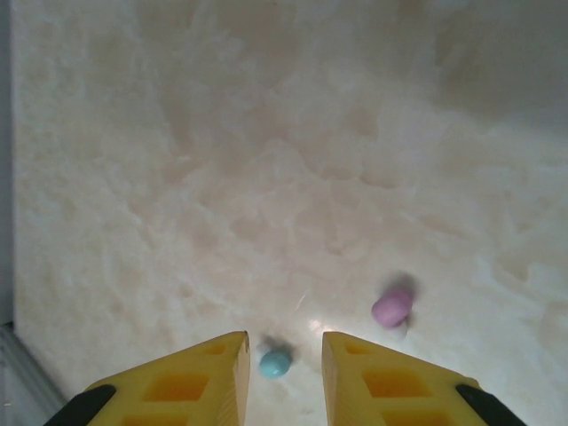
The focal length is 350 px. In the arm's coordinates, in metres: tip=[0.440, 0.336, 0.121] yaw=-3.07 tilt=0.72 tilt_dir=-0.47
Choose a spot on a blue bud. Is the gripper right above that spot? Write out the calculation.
Blue bud: at (274, 361)
Spot straight below the gripper: (408, 269)
Error right in the picture: about -0.079 m
Error up in the picture: about -0.071 m
Picture right, in the arm's axes = (cos(yaw), sin(yaw)) = (cos(-3.07), sin(-3.07)) = (-0.997, -0.072)
Picture up, in the arm's axes = (-sin(yaw), cos(yaw)) = (0.072, -0.997)
Move = error right * picture right + error up * picture up = -0.079 * (-0.997, -0.072) + (-0.071) * (0.072, -0.997) = (0.074, 0.076) m
Goal = tip + move = (0.440, 0.336) + (0.074, 0.076) = (0.514, 0.412) m
Length of the move = sqrt(0.074^2 + 0.076^2) = 0.106 m
Lined up (within 0.02 m)? 0.106 >= 0.02, so no
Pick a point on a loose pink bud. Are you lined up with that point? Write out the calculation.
Loose pink bud: at (393, 306)
Spot straight below the gripper: (408, 269)
Error right in the picture: about -0.003 m
Error up in the picture: about -0.017 m
Picture right, in the arm's axes = (cos(yaw), sin(yaw)) = (cos(-3.07), sin(-3.07)) = (-0.997, -0.072)
Picture up, in the arm's axes = (-sin(yaw), cos(yaw)) = (0.072, -0.997)
Move = error right * picture right + error up * picture up = -0.003 * (-0.997, -0.072) + (-0.017) * (0.072, -0.997) = (0.002, 0.017) m
Goal = tip + move = (0.440, 0.336) + (0.002, 0.017) = (0.442, 0.353) m
Length of the move = sqrt(0.002^2 + 0.017^2) = 0.017 m
Lined up (within 0.02 m)? 0.017 < 0.02, so yes
